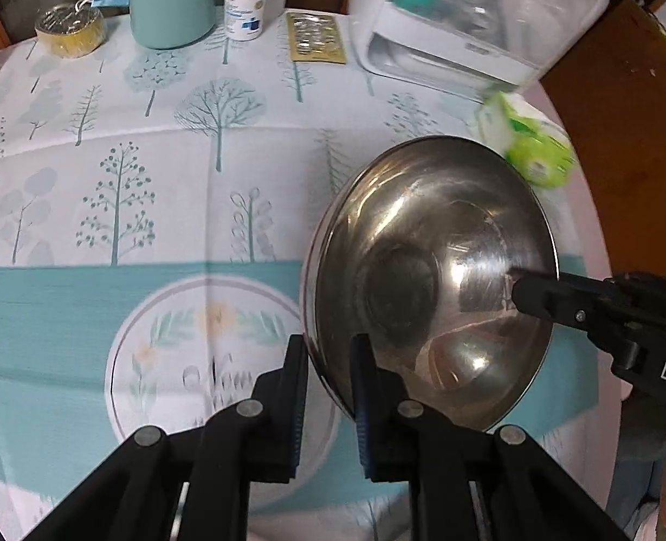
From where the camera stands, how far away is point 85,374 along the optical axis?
21.7 cm

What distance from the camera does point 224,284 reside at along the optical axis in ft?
0.882

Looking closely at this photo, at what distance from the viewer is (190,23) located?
0.288 meters

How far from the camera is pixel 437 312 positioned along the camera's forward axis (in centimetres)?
14.8

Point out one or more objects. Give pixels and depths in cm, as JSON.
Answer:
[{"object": "pill bottle", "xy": [246, 3], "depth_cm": 28.0}, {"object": "blister pack", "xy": [318, 38], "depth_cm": 35.8}, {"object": "large steel bowl", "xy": [429, 285], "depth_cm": 14.6}, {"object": "tree-patterned tablecloth", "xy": [109, 166], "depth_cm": 26.2}]

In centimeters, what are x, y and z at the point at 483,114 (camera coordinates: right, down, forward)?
(20.4, -20.8, 38.2)

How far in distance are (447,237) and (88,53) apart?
1.588 ft

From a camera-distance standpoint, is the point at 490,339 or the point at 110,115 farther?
the point at 110,115

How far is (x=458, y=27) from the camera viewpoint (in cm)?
26.9

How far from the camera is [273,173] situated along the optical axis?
303 millimetres

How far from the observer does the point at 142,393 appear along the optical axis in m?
0.229

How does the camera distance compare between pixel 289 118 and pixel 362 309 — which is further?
pixel 289 118

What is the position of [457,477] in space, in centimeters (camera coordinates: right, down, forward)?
(2.5, 4.1, 5.3)

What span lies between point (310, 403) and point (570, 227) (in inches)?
17.05

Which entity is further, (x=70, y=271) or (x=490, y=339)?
(x=70, y=271)

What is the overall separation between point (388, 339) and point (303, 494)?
199 millimetres

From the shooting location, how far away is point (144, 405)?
0.227 m

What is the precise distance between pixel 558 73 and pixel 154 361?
2.326 metres
